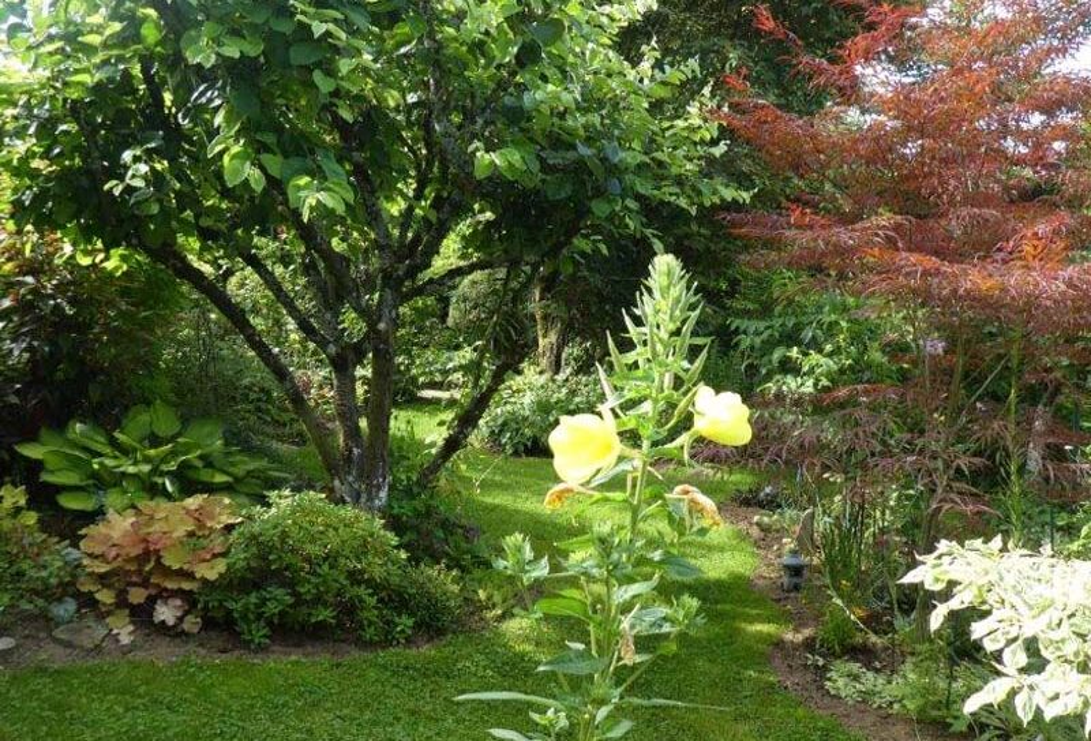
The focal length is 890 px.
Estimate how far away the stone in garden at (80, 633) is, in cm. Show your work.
Opposite edges: (51, 633), (108, 633)
Actual size ~ 23.0 cm
Apparent size = 108 - 51 = 57 px
Depth = focal length * actual size / apparent size = 890 * 23.0 / 57 = 359.1 cm
